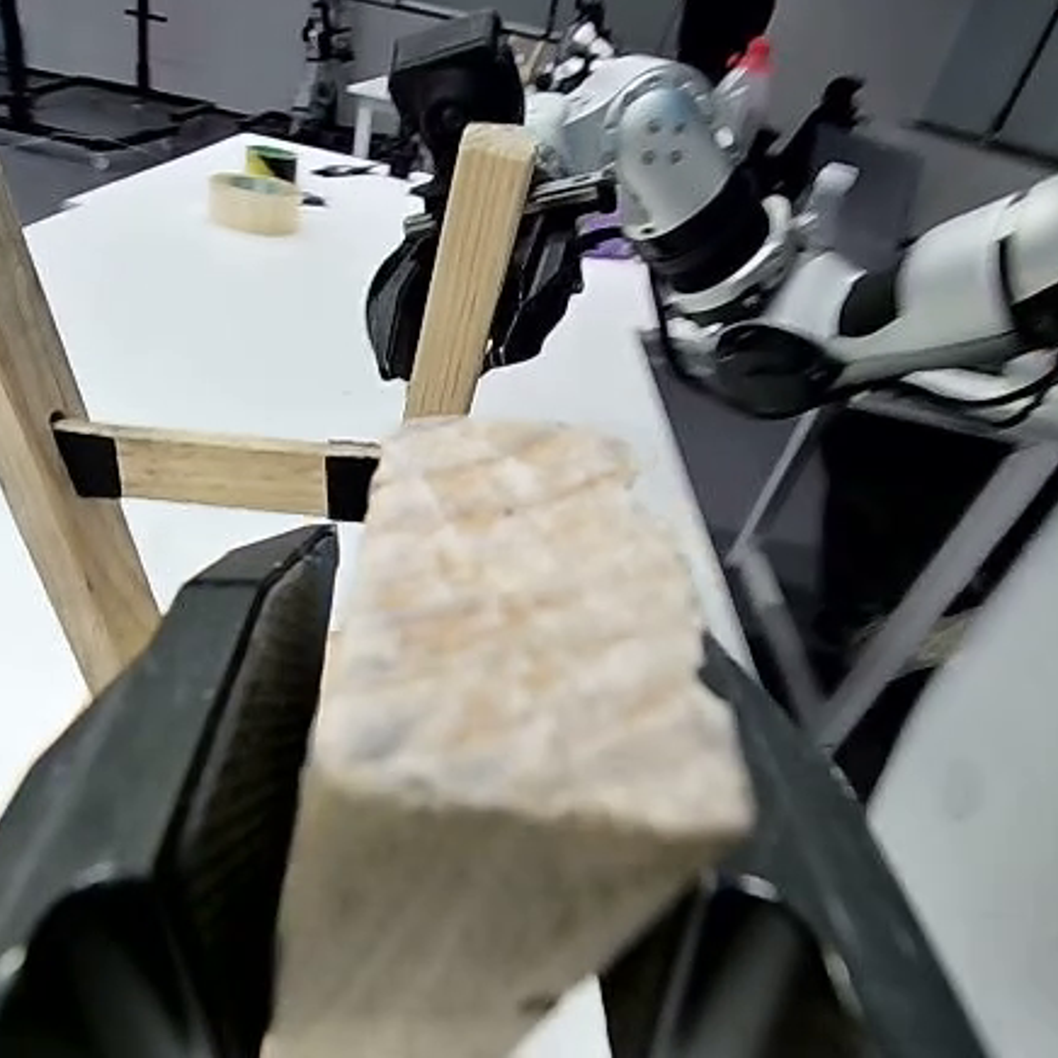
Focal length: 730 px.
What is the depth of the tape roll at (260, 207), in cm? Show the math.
Physical span ≈ 11.2 cm
Opposite edges: (209, 198), (300, 211)
Span in pixels = √((300 - 209)² + (211 - 198)²) = 92 px
Distance = focal length · physical span / span in pixels = 730 · 11.2 / 92 = 88.9 cm
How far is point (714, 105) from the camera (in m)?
0.380
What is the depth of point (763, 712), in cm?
6.4
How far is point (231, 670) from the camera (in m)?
0.063
